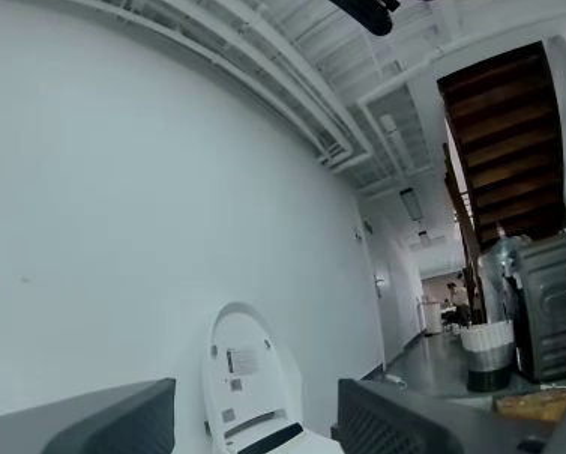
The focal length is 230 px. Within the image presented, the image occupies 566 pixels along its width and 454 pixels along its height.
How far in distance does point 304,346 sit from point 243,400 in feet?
1.965

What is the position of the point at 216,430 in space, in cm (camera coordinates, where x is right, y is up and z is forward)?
(-18.6, -60.4, 48.8)

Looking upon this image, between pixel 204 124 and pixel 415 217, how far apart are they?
3.902 m

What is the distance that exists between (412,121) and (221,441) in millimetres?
3051

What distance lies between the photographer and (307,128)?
1.995 metres

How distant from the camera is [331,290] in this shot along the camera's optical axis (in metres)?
1.615

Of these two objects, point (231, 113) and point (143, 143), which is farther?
point (231, 113)

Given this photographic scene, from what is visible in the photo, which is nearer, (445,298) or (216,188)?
(216,188)

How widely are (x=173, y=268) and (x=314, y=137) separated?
180.9 centimetres

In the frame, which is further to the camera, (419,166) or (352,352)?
(419,166)

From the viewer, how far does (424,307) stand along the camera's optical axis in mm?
4696

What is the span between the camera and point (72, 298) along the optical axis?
456 mm

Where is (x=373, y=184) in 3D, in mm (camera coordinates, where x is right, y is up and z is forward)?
(1249, 616, 3152)

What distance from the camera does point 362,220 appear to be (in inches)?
114.26

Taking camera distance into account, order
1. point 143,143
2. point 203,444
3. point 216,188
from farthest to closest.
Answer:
point 216,188
point 143,143
point 203,444

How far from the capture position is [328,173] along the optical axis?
8.190 feet

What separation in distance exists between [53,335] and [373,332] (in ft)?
7.762

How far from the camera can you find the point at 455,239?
492.7cm

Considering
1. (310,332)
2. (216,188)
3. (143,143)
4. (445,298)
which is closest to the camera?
(143,143)

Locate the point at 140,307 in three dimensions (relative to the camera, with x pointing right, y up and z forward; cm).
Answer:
(-45.3, -24.3, 60.2)

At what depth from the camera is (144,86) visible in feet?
3.180

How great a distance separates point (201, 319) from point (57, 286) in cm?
49.7

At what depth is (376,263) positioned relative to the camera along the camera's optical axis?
9.194 feet
